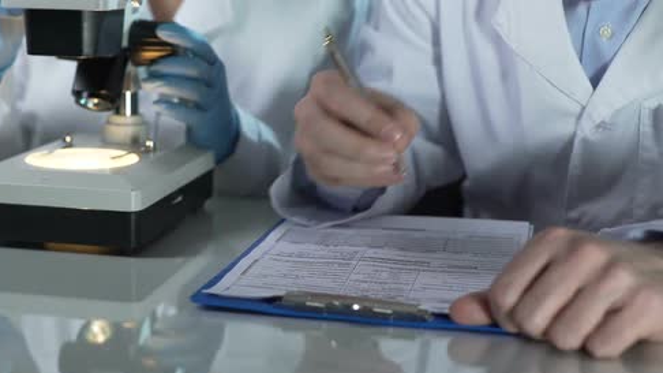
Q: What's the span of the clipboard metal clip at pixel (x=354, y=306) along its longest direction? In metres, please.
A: 0.108m
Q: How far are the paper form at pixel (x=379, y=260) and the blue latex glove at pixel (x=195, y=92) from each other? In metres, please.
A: 0.296m
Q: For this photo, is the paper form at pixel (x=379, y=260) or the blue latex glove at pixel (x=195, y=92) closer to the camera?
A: the paper form
